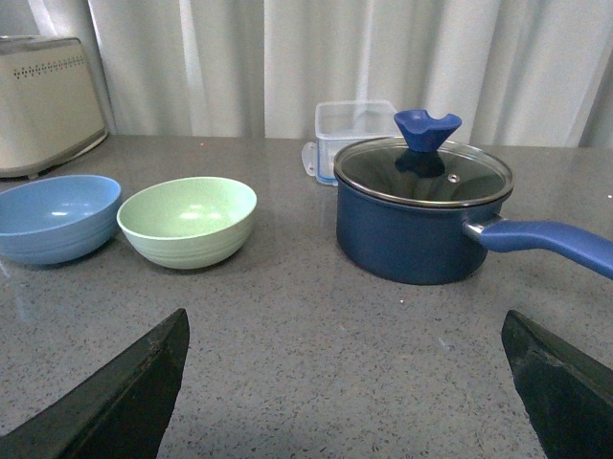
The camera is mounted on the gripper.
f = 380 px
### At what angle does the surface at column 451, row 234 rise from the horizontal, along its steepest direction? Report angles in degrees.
85 deg.

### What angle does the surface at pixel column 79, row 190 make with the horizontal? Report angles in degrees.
69 deg.

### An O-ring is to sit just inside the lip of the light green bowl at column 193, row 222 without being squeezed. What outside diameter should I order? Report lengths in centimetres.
12cm.

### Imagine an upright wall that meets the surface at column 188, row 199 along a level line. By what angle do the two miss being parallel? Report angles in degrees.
18 deg.

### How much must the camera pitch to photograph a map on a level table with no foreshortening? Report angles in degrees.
60 deg.

